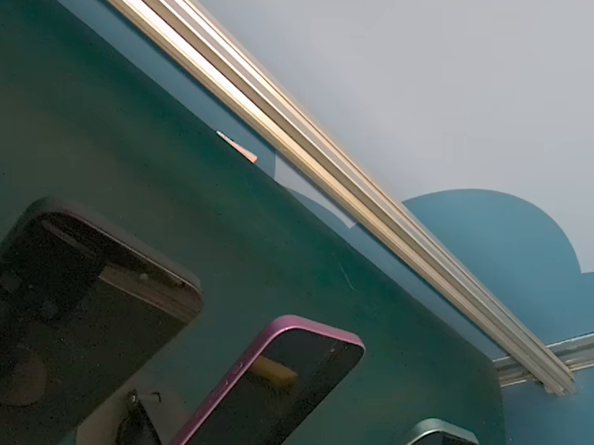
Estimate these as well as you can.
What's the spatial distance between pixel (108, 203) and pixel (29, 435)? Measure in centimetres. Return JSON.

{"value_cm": 18.8}

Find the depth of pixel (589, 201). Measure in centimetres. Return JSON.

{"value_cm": 55.8}

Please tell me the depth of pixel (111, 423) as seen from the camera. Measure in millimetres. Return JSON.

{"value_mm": 323}

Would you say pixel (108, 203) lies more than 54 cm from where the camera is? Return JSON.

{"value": false}

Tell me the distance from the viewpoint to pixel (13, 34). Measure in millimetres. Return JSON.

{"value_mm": 390}

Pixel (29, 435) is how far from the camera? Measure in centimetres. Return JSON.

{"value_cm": 23.6}

